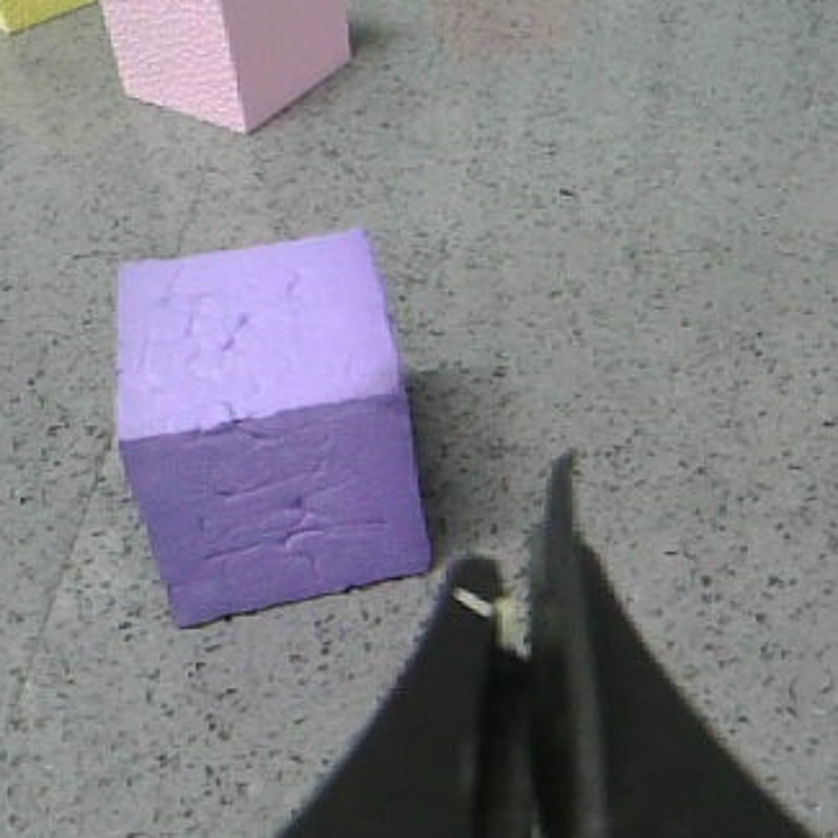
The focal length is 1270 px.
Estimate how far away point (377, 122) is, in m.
0.456
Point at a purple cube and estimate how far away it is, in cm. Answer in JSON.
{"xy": [261, 398], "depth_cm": 25.9}
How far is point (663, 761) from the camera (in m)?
0.079
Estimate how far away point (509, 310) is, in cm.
36.9
